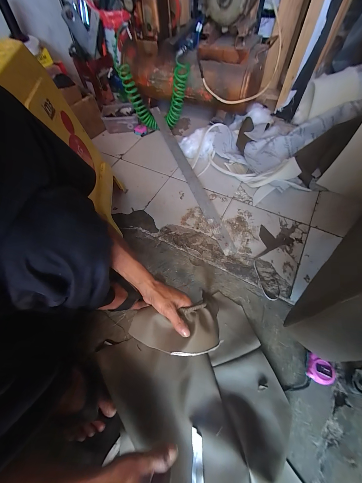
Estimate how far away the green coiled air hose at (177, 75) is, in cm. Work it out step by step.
Endpoints: (124, 24), (172, 128)
True span ~ 53.1 cm
Span in the image = sqrt((172 - 124)**2 + (128 - 24)**2) = 115 px
Focal length ~ 190 px
Depth = focal length * true span / span in the image = 190 * 53.1 / 115 = 87.7 cm
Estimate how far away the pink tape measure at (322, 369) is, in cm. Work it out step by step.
Endpoints: (306, 363), (336, 379)
True span ~ 8.4 cm
Span in the image = sqrt((336 - 306)**2 + (379 - 363)**2) = 34 px
Depth = focal length * true span / span in the image = 190 * 8.4 / 34 = 46.9 cm
